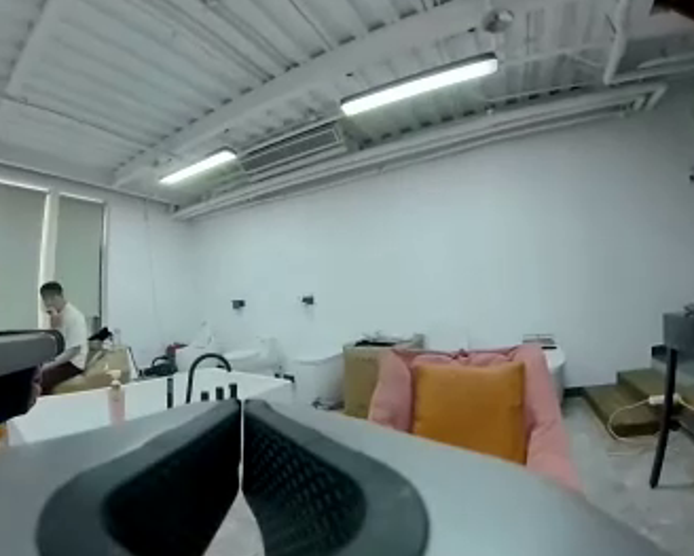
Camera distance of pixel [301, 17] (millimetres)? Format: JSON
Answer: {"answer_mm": 1724}
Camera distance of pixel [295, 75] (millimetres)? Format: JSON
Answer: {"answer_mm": 2169}
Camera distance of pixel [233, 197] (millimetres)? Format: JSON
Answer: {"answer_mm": 3908}
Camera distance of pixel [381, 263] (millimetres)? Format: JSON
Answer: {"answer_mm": 3594}
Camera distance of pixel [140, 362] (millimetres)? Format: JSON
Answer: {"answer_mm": 3796}
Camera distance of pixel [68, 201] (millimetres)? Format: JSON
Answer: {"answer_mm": 2987}
